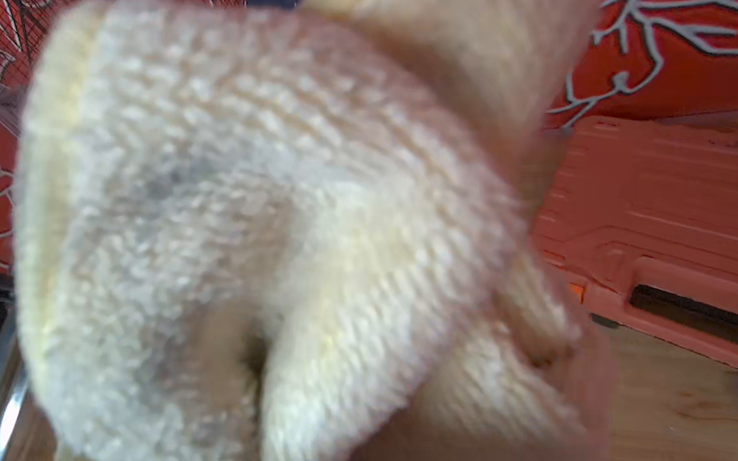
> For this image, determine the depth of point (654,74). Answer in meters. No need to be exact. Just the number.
0.56
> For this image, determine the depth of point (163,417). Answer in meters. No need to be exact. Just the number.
0.06
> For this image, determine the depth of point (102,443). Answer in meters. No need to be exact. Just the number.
0.06
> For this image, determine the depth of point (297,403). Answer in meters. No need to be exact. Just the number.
0.07
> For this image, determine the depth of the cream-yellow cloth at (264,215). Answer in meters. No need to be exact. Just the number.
0.06
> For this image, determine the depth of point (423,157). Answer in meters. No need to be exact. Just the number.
0.06
